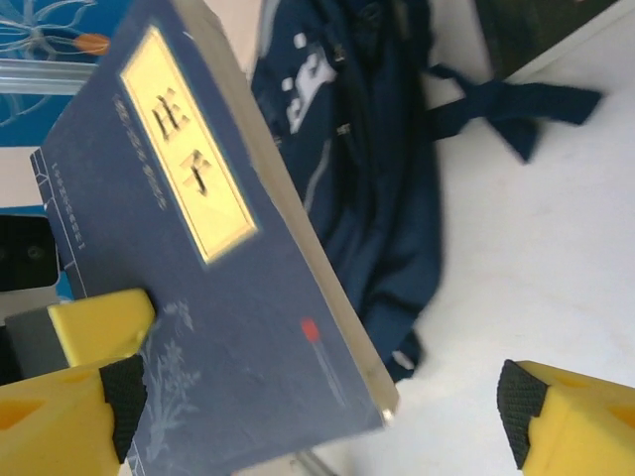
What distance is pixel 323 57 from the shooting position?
14.57 inches

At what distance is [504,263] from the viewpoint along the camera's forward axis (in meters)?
0.256

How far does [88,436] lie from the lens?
0.242ft

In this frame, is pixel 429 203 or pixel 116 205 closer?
pixel 116 205

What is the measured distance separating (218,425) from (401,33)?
0.292 m

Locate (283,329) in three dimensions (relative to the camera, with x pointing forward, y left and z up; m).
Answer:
(0.136, 0.011, -0.032)

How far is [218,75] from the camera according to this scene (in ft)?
0.469

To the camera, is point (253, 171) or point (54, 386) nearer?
point (54, 386)

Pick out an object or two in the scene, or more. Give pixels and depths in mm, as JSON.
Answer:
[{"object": "student bag", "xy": [367, 178], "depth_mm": 307}, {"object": "navy book", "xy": [232, 288], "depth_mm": 146}]

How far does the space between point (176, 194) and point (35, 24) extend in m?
0.646

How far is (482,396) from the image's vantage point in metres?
0.286

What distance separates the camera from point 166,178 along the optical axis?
159mm

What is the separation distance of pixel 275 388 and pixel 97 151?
13.5 cm

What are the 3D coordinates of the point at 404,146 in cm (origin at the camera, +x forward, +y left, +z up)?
(29.3, -6.7, 6.9)

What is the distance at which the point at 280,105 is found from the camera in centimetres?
47.9

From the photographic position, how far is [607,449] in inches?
2.37

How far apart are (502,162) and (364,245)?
0.389 feet

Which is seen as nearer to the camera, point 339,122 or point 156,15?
point 156,15
